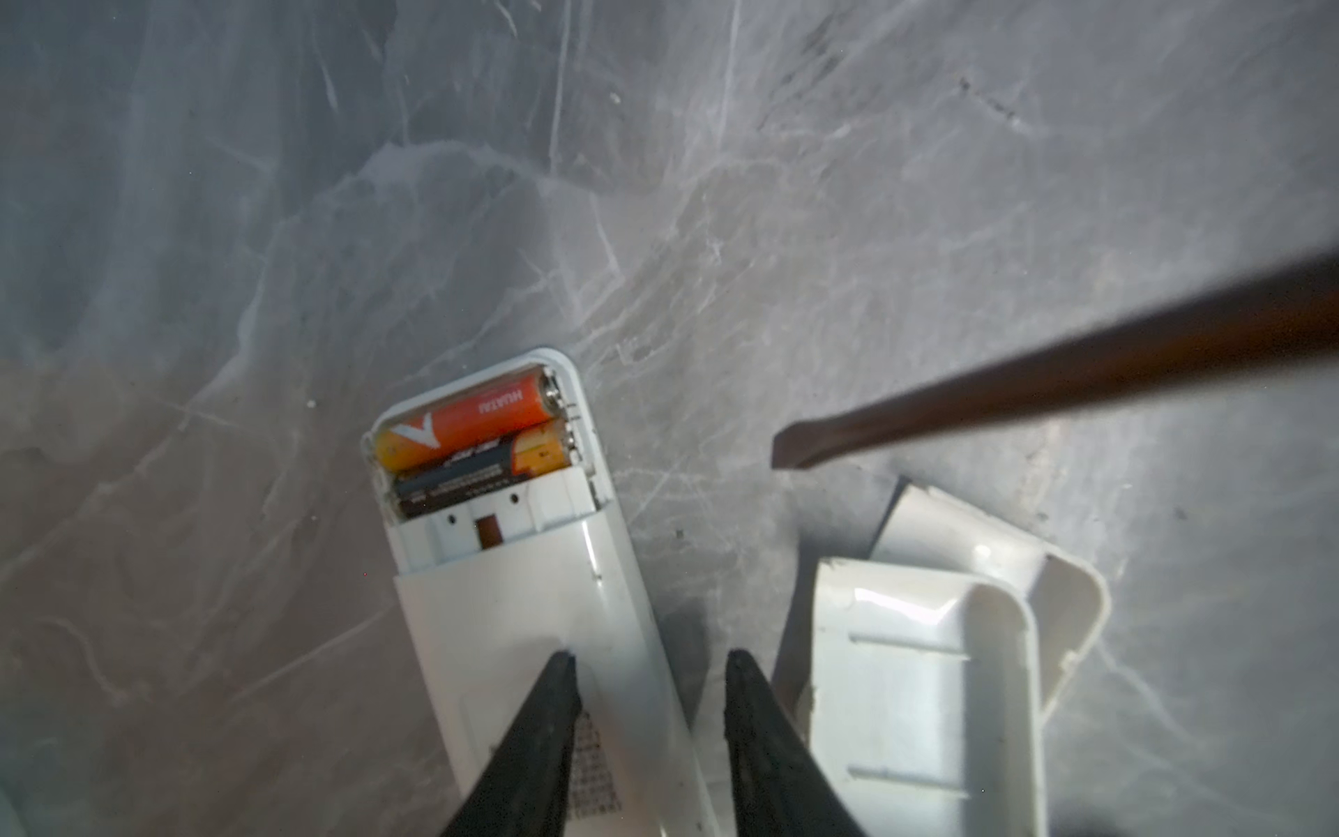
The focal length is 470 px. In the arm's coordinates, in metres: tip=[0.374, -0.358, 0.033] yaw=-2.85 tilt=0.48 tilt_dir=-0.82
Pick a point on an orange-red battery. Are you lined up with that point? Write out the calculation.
Orange-red battery: at (513, 402)
Spot straight below the gripper: (656, 661)
Gap right in the image ≈ -0.031 m
Gap up in the image ≈ 0.053 m
Image right, in the arm's axes = (cos(yaw), sin(yaw)) = (cos(-2.85), sin(-2.85)) = (-0.958, -0.287)
Image up, in the arm's axes = (-sin(yaw), cos(yaw)) = (0.287, -0.958)
Move = gap right × image right + gap up × image up = -0.031 × (-0.958, -0.287) + 0.053 × (0.287, -0.958) = (0.045, -0.042) m
New position = tip + move = (0.374, -0.358) + (0.045, -0.042) = (0.419, -0.400) m
Length of the move = √(0.045² + (-0.042)²) = 0.062 m
Lined up (within 0.02 m)? 0.062 ≥ 0.02, so no
